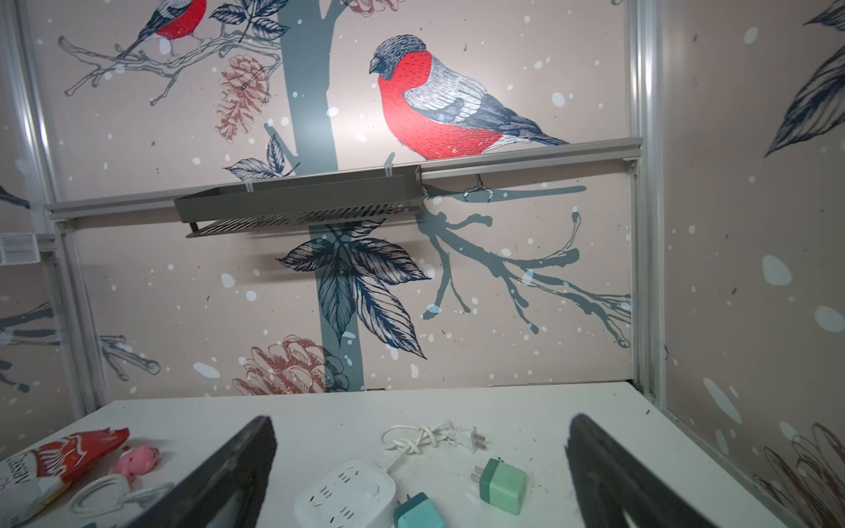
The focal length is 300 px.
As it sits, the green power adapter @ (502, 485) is 2.7 cm tall.
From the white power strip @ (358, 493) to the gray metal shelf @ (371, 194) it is 36.3 cm.
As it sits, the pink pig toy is 3.3 cm tall.
